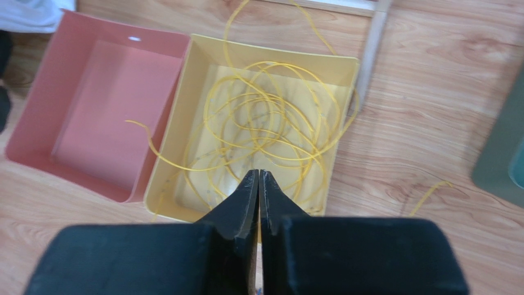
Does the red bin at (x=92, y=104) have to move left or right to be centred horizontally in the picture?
Right
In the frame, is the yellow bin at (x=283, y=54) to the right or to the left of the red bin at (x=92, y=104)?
Right
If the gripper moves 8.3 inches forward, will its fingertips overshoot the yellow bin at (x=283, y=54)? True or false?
True
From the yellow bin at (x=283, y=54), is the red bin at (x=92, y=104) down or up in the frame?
Down
